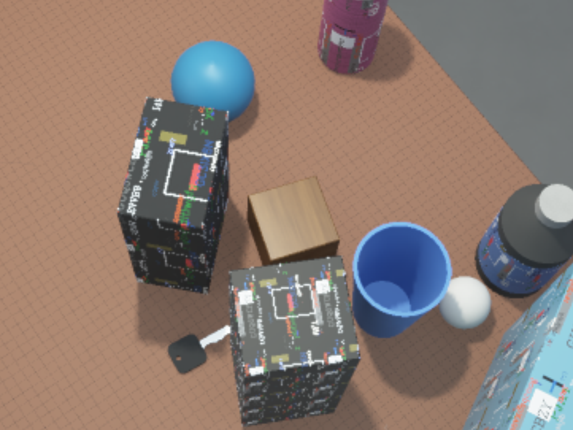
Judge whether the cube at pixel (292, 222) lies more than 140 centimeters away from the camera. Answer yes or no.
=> No.
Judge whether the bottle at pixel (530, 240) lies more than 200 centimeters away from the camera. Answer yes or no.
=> No.
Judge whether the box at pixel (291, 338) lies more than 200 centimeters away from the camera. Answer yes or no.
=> No.
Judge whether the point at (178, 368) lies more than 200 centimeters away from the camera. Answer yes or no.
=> No.
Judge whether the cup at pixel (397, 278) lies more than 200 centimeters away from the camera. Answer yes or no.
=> No.
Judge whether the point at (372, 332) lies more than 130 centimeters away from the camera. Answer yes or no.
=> No.
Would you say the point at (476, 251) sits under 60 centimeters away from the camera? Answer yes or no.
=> No.
